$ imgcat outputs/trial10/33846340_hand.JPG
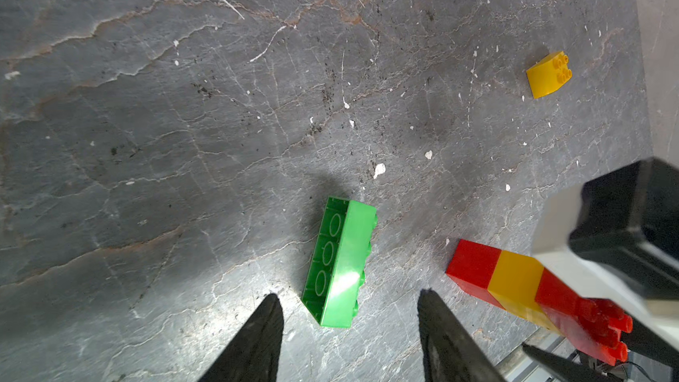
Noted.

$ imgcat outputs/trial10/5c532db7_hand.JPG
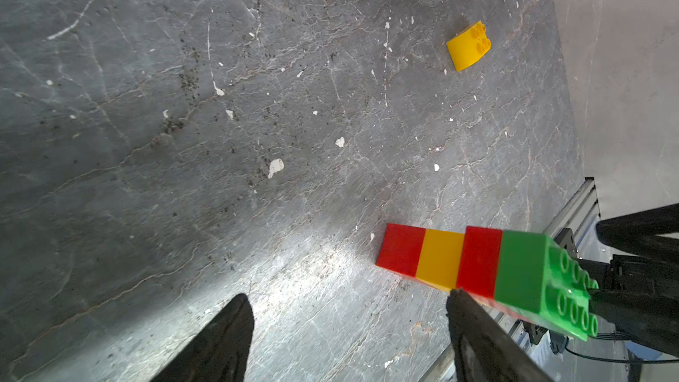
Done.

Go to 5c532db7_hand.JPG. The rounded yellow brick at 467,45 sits 28 centimetres from the camera.
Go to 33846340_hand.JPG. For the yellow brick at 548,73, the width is 5 centimetres.
